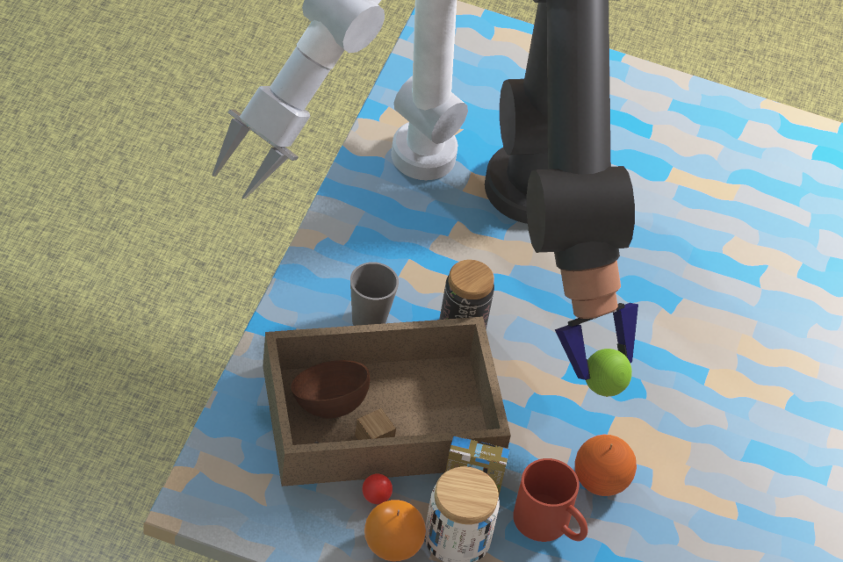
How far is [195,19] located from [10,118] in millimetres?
465

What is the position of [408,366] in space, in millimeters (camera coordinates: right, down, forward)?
(-18, 118, 3069)

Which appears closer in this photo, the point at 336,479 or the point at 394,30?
the point at 336,479

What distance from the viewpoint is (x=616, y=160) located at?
3362 mm

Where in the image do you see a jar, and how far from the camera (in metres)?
(462, 515), 2.794 metres

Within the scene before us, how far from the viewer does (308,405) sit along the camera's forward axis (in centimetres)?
294.3

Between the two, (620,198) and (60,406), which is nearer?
(620,198)

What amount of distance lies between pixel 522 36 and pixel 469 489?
955mm

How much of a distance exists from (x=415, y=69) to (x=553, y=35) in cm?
29.9

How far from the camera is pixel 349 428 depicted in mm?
2991

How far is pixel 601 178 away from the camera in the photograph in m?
2.85

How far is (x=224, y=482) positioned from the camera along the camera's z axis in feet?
9.58

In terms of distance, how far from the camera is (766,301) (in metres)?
3.21

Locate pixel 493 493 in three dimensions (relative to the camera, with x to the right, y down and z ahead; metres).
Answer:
(0.092, 0.269, 2.821)

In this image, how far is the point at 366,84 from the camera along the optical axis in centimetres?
452.4

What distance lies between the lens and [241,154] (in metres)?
4.37

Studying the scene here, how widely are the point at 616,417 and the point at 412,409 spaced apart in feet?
0.93

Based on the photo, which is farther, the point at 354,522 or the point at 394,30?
the point at 394,30
